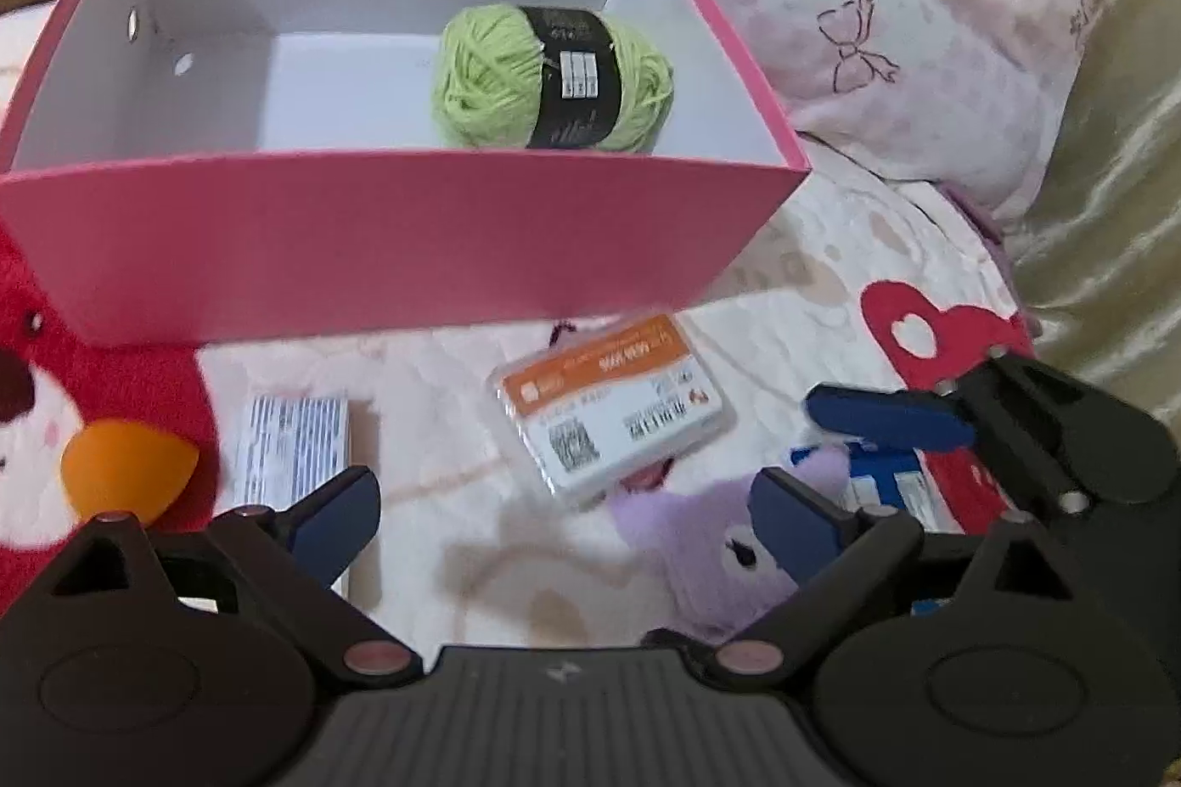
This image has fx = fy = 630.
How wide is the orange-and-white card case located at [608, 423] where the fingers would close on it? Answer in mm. 60 millimeters
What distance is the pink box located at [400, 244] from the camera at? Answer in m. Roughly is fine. 0.21 meters
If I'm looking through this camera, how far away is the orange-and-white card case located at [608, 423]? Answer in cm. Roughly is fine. 25 centimeters
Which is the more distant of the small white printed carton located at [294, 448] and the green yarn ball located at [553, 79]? the green yarn ball
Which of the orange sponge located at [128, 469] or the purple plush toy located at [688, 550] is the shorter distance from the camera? the orange sponge
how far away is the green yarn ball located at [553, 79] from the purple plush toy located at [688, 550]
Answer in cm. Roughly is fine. 21 centimeters
